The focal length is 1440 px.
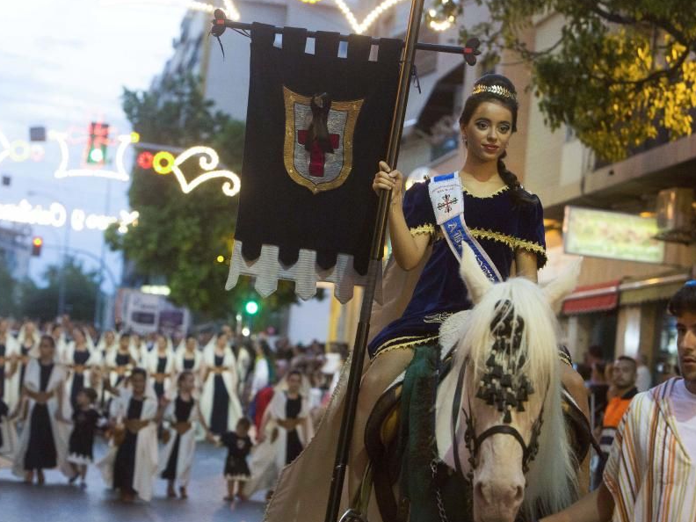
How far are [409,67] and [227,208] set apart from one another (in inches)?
1648

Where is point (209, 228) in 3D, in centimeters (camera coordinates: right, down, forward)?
(-458, -106, 4748)

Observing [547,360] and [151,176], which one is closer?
[547,360]

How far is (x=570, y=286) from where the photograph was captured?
192 inches

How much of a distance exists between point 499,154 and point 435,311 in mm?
740

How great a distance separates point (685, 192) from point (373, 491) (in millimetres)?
15847

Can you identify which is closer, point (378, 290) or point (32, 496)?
point (378, 290)

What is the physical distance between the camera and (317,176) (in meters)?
6.42

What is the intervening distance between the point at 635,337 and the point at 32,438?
9.91 meters

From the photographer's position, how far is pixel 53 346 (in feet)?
65.1

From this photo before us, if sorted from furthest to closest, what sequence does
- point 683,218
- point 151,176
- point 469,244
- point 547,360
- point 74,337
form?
point 151,176 → point 74,337 → point 683,218 → point 469,244 → point 547,360

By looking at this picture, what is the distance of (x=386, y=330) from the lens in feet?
19.2

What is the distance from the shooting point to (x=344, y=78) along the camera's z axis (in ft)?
21.2

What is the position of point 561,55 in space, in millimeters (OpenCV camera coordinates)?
(2107, -2029, 14280)

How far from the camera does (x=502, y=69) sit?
88.6ft

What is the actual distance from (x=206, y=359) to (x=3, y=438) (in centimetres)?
802

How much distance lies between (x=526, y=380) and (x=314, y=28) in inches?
140

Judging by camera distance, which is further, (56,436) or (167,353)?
(167,353)

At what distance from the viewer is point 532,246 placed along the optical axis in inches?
235

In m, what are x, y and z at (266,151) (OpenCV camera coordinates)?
(-0.37, -0.49, 6.47)

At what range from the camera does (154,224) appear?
4794cm

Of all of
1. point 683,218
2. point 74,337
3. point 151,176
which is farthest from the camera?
point 151,176

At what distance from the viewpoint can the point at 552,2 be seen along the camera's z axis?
46.0ft
